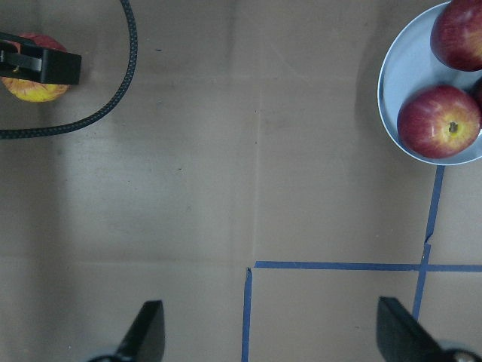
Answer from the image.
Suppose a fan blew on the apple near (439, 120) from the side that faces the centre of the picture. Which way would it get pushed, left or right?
right
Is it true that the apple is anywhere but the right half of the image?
no
